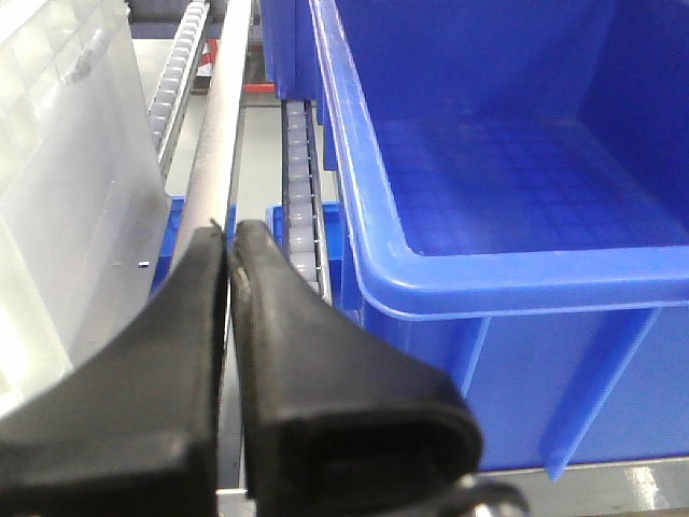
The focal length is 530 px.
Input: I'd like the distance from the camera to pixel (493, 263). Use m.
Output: 0.176 m
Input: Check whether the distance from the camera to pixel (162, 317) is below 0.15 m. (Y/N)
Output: Y
